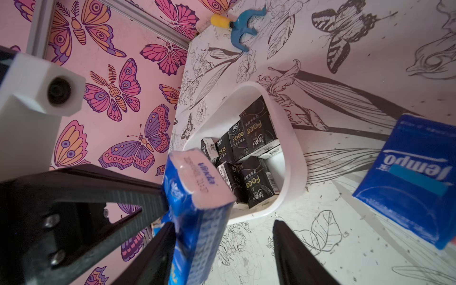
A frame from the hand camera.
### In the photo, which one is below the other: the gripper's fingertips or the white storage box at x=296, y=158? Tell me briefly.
The gripper's fingertips appear below the white storage box at x=296, y=158 in the photo.

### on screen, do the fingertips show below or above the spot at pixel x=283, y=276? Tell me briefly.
The fingertips appear above the spot at pixel x=283, y=276 in the photo.

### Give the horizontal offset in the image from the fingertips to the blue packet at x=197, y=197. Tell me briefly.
It's 13 mm left.

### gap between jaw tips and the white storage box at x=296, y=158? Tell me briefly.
The gap is 113 mm.

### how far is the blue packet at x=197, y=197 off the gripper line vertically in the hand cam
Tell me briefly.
I'd say 31 mm up.

